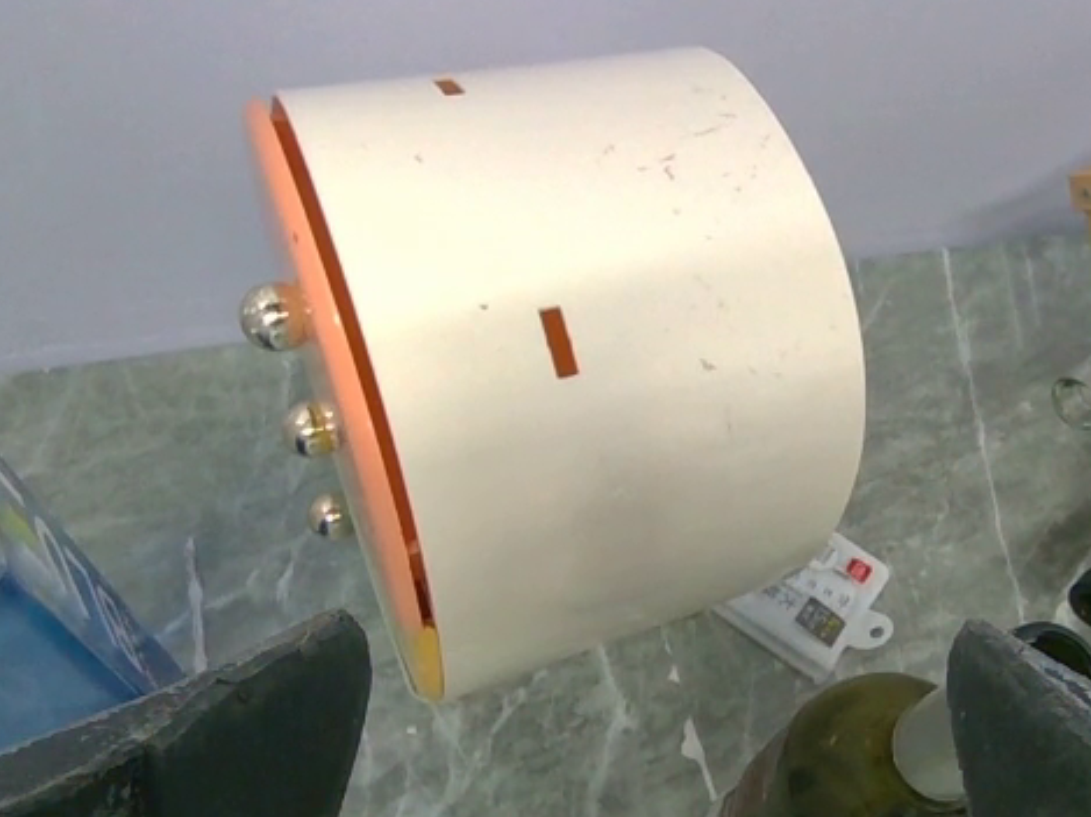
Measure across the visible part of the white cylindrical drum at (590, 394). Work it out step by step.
Physical span ≈ 21.1 cm
Edge pixels: (475, 74), (670, 617)
Span in pixels = √((670 − 475)² + (617 − 74)²) = 577 px
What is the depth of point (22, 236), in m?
0.473
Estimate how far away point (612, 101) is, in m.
0.353
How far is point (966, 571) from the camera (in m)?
0.581
